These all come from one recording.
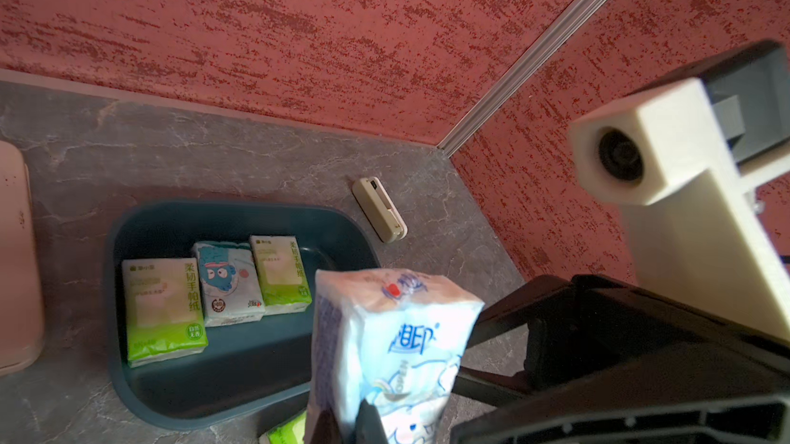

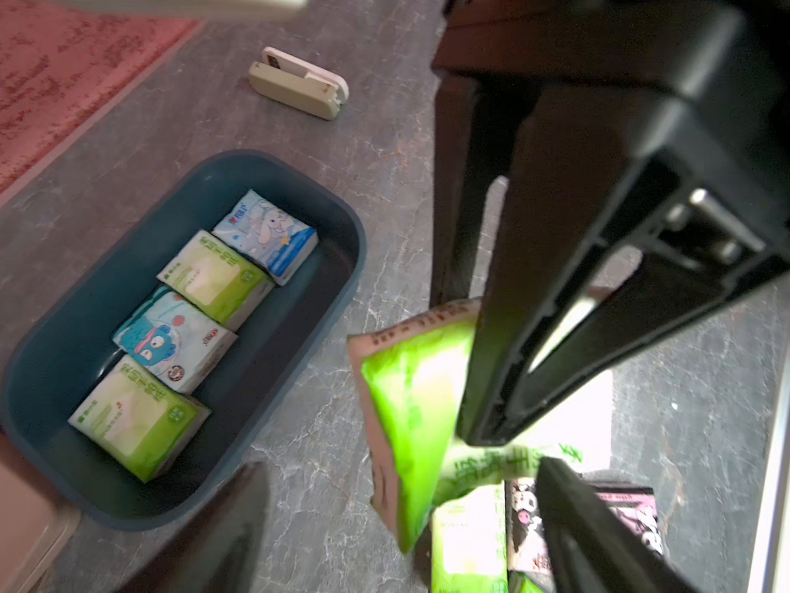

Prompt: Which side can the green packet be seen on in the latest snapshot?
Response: Left

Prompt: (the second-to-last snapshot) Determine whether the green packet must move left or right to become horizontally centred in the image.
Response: Right

